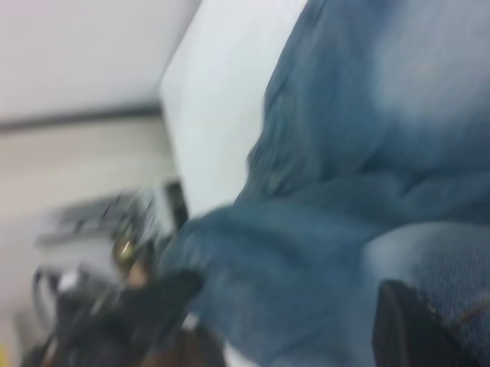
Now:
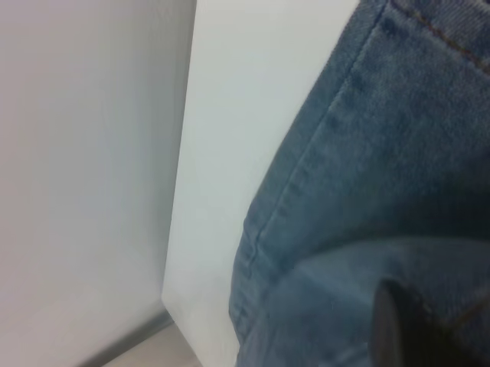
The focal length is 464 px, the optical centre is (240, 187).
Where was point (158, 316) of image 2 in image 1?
[148, 106]
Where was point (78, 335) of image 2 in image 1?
[81, 72]
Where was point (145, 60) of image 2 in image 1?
out of view
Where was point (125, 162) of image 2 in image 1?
out of view
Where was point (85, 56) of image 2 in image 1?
out of view
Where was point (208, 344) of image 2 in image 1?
[196, 128]
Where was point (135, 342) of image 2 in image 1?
[120, 119]
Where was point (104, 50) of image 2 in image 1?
out of view
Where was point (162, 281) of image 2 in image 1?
[172, 60]
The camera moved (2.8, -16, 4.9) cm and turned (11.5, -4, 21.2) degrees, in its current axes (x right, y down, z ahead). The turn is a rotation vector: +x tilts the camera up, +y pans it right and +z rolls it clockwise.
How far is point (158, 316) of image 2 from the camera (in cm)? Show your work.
In image 1: (148, 106)
Lens distortion: small
With the camera's turn undone = (148, 106) rotated by (-11.5, 4, -21.2) degrees = (176, 230)
Shift in y = 230 − 316 = -86 px
Pixels from centre = 230 − 187 = 43 px
Depth = (focal length × move down − pixels from centre × move ahead) / shift = (464 × (-16) − 43 × 4.9) / (-86) = (-7424 − 210.7) / (-86) = -7634.7 / (-86) = 88.8 cm
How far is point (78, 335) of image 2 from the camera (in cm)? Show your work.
In image 1: (81, 72)
Lens distortion: small
With the camera's turn undone = (81, 72) rotated by (-11.5, 4, -21.2) degrees = (105, 223)
Shift in y = 223 − 335 = -112 px
Pixels from centre = 223 − 187 = 36 px
Depth = (focal length × move down − pixels from centre × move ahead) / shift = (464 × (-16) − 36 × 4.9) / (-112) = (-7424 − 176.4) / (-112) = -7600.4 / (-112) = 67.9 cm
